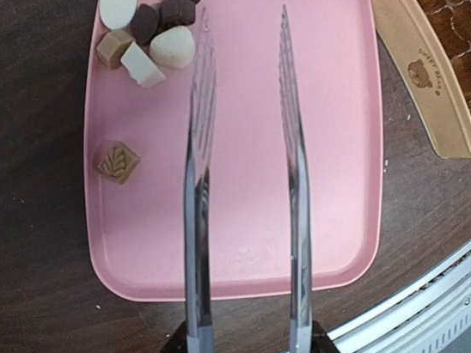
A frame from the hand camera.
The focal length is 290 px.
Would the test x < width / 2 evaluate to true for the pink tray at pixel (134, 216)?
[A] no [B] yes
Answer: B
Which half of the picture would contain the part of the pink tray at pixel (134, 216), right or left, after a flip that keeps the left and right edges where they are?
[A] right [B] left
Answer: B
